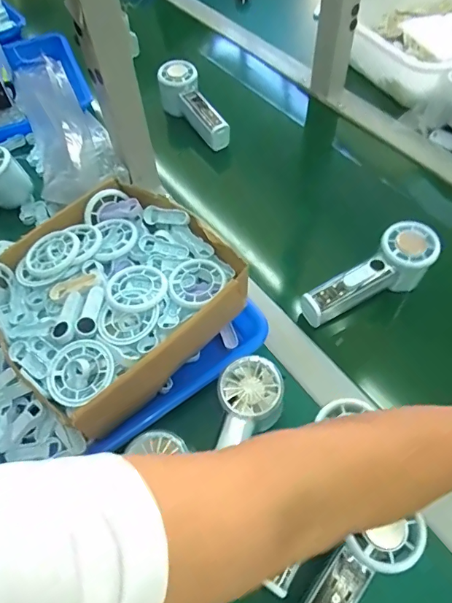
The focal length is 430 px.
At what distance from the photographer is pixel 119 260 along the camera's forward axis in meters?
0.44

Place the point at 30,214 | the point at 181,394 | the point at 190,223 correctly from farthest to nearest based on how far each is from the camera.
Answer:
the point at 30,214 → the point at 190,223 → the point at 181,394

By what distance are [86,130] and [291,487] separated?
475 mm

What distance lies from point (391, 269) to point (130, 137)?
564mm

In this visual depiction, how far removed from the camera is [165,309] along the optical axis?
40.4cm

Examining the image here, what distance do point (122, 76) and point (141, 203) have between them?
0.29m

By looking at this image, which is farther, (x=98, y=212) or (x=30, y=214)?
(x=30, y=214)

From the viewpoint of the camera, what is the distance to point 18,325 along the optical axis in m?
0.41

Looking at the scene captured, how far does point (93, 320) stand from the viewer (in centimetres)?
39.7

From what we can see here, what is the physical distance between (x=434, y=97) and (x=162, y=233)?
420mm

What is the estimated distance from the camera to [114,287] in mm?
410

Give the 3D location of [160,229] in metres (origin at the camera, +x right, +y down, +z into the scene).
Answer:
(-0.069, -0.075, 0.449)

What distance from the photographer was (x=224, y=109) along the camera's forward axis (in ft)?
3.03

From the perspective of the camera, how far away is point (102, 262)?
1.434 ft

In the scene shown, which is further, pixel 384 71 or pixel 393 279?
pixel 384 71

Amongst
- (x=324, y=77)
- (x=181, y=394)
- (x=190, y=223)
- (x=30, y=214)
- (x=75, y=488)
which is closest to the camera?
(x=75, y=488)

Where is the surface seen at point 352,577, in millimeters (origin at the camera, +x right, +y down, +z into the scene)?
(91, 197, 308)

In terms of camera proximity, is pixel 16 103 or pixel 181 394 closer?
pixel 181 394

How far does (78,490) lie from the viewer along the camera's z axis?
0.17 metres

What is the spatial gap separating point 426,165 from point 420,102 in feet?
0.28

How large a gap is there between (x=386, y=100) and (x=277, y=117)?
32.7 cm

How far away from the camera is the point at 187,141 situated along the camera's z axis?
0.74m

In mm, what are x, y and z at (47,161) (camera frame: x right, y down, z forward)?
(-228, -178, 548)
